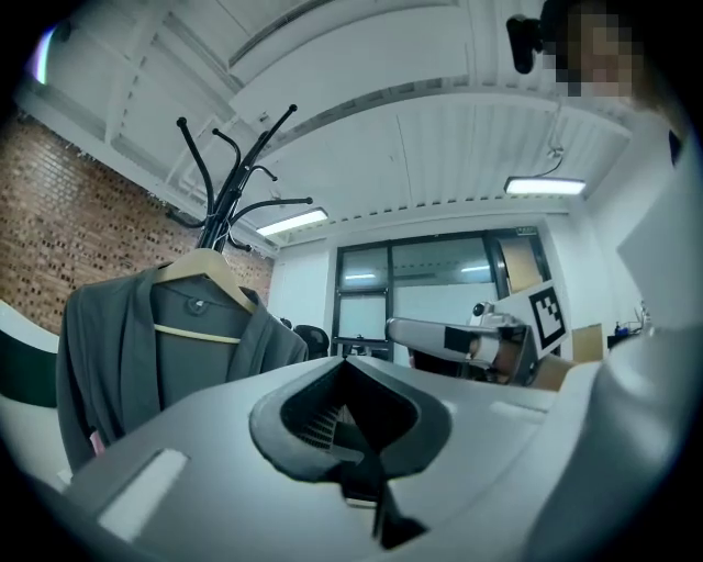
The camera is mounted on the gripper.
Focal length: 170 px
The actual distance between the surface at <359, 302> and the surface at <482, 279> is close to 197 centimetres.
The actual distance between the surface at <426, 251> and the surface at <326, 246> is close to 172 centimetres.
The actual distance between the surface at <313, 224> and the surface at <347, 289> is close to 133 centimetres.
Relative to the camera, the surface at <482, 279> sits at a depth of 210 centimetres.
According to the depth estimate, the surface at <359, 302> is 271 centimetres from the camera.
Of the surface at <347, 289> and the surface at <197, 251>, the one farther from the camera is the surface at <347, 289>.
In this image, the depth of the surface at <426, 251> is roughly 258 centimetres.
